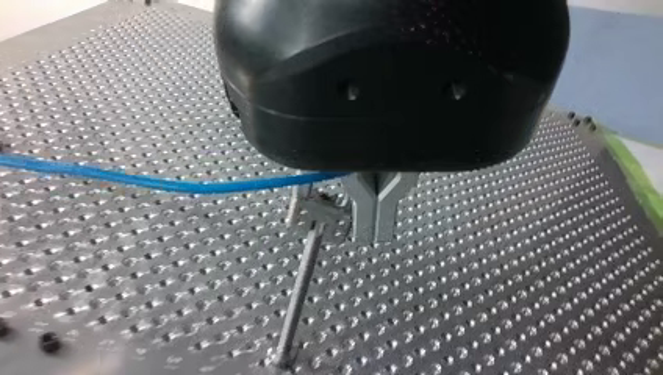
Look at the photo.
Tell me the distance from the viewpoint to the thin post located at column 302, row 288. I'd say 26.2 centimetres.
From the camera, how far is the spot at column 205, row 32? Estimated at 73.8 centimetres.
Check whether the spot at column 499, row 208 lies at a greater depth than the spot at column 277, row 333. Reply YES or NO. YES.
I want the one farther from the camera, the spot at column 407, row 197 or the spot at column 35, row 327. The spot at column 407, row 197 is further.
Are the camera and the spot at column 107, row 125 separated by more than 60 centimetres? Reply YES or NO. NO.
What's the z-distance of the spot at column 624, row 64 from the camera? I'd say 111.2 centimetres.
